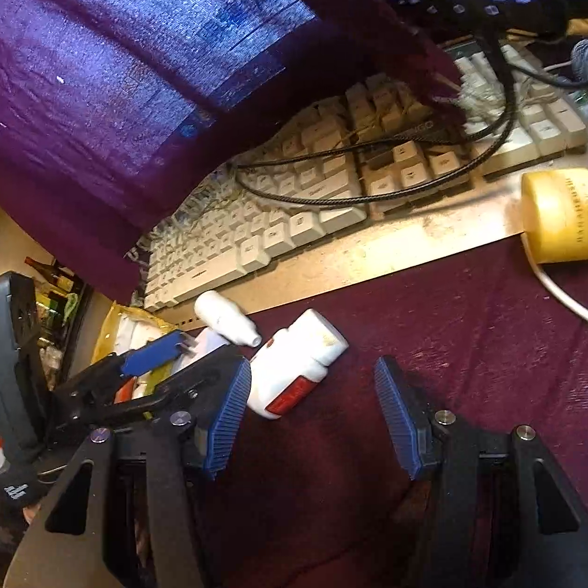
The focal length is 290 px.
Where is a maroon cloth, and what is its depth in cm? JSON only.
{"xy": [314, 502], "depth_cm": 12.1}
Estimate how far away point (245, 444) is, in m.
0.165
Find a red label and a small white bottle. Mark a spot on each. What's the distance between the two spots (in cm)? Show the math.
Red label: pixel (301, 385), depth ~ 13.7 cm
Small white bottle: pixel (290, 364), depth ~ 13.5 cm
Difference in the image plane ~ 1.2 cm
Depth difference = 13.7 - 13.5 = 0.2 cm
Distance = sqrt(difference in the image plane**2 + depth difference**2) = sqrt(1.2**2 + 0.2**2) = 1.2 cm
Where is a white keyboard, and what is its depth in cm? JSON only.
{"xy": [241, 231], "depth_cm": 21.9}
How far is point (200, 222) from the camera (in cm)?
26.5
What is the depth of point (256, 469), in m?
0.151
